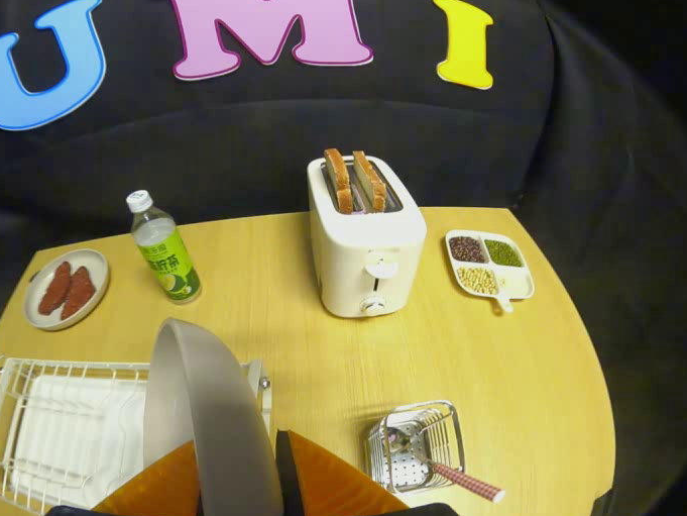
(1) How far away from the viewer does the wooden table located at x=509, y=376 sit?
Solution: 39.8 cm.
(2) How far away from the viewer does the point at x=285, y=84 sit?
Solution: 50.5 cm.
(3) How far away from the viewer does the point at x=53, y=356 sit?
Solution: 34.9 cm.
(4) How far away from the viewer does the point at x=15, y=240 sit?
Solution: 52.5 cm.
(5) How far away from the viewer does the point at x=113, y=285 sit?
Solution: 47.7 cm.
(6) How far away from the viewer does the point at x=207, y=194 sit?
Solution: 62.3 cm.
